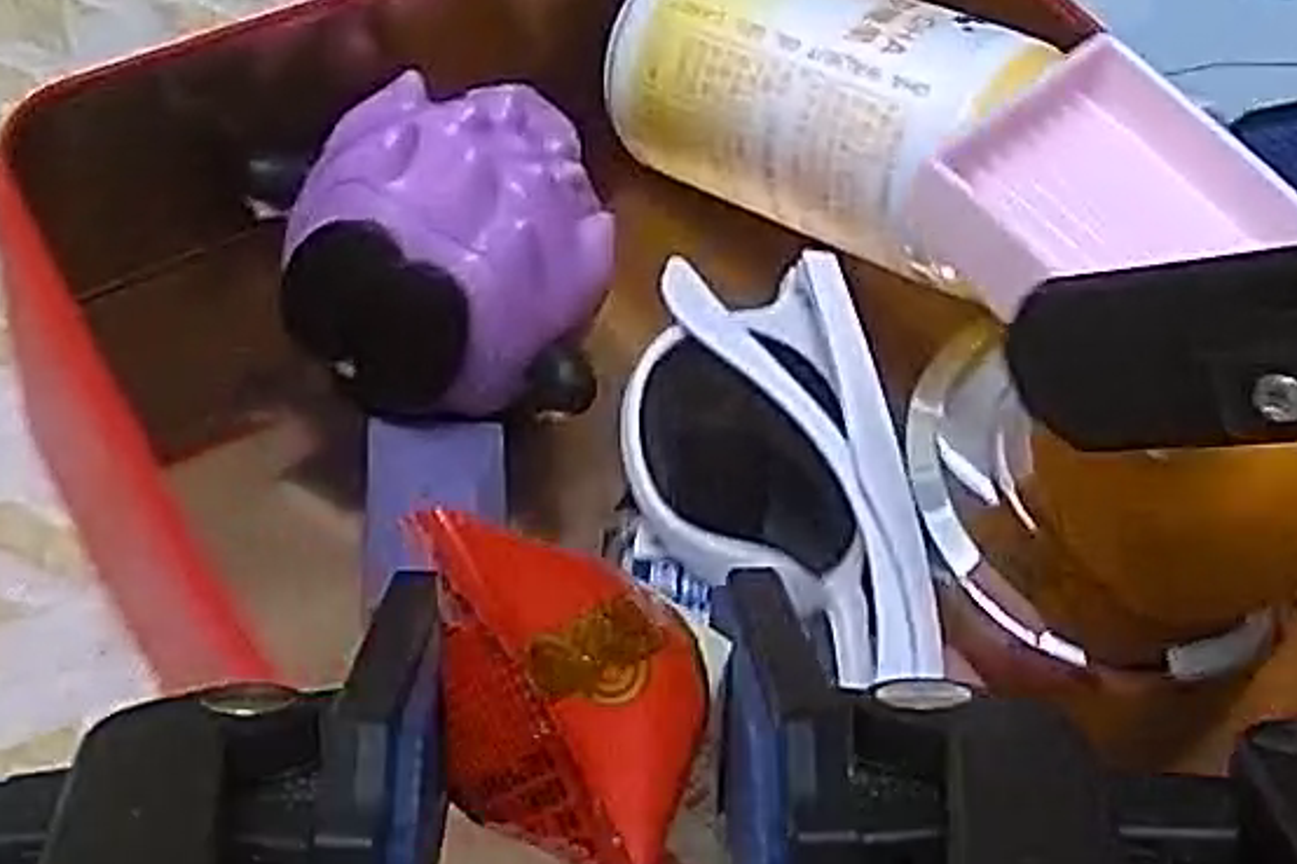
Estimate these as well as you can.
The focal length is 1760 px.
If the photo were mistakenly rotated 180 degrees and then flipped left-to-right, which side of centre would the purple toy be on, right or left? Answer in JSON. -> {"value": "left"}
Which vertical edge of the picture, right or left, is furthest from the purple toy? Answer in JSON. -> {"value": "right"}
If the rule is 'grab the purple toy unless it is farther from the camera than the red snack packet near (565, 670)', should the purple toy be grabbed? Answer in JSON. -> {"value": "no"}
